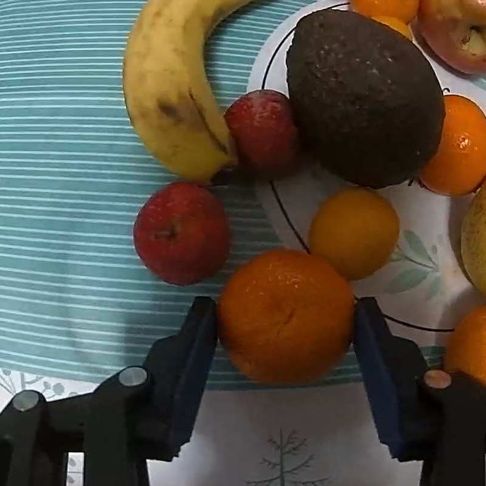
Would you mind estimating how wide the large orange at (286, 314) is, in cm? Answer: about 4.2 centimetres
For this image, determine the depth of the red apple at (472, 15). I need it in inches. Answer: about 5.9 inches
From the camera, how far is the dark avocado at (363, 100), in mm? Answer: about 114 millimetres
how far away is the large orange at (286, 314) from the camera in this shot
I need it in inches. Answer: about 4.1 inches
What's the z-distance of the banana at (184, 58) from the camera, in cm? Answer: about 12.5 centimetres
